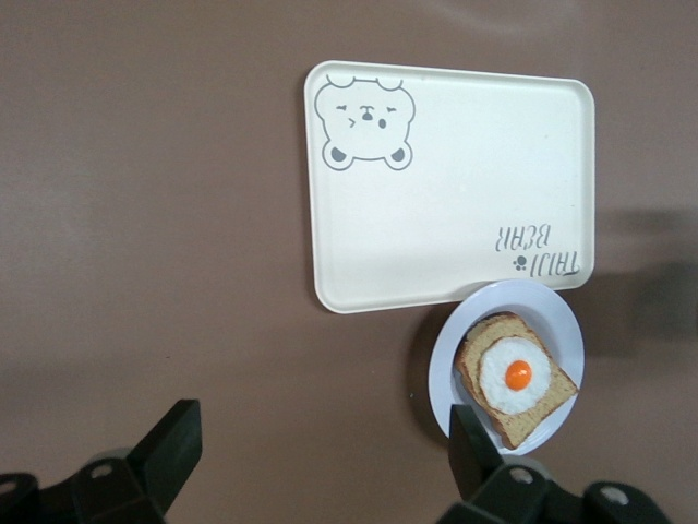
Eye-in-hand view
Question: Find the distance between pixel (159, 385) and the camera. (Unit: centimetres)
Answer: 41.9 cm.

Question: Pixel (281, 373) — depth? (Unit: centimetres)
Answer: 45.6 cm.

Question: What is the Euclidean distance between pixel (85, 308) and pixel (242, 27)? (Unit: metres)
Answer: 0.313 m.

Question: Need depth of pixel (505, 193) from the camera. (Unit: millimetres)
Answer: 523 mm.

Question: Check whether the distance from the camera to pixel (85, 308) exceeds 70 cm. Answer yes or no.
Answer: No.

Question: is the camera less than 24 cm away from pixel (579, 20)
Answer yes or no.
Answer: No.

